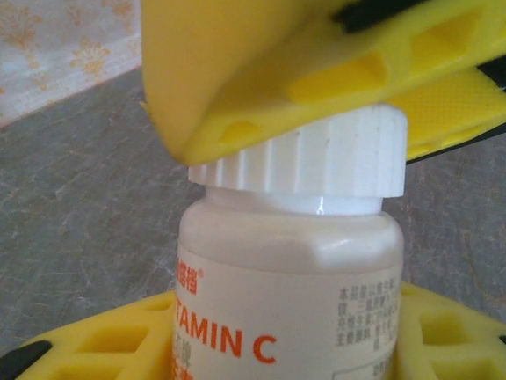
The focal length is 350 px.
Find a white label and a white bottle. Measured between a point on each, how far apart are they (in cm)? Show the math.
White label: at (247, 323), depth ≈ 5.5 cm
White bottle: at (290, 252), depth ≈ 5.4 cm
Difference in the image plane ≈ 1.3 cm
Depth difference = 5.5 − 5.4 = 0.1 cm
Straight-line distance = √(difference in the image plane² + depth difference²) = √(1.3² + 0.1²) = 1.3 cm
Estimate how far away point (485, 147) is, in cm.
42.1
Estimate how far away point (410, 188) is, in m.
0.359
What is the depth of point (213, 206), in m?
0.063
